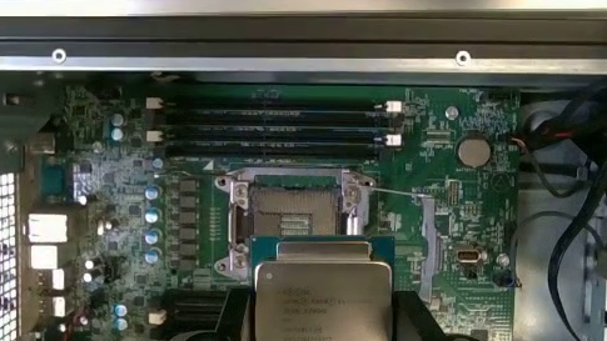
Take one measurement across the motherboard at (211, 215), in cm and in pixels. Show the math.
True span ≈ 30.3 cm
Edge pixels: (35, 209), (514, 226)
Span in the image = sqrt((514 - 35)^2 + (226 - 209)^2) = 479 px
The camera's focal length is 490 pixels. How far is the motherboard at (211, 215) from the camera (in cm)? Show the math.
Depth = focal length * true span / span in the image = 490 * 30.3 / 479 = 31.0 cm
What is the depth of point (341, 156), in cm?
31.6
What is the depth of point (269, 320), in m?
0.138
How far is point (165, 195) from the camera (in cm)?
32.3
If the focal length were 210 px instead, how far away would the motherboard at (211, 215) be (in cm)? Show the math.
Depth = focal length * true span / span in the image = 210 * 30.3 / 479 = 13.3 cm
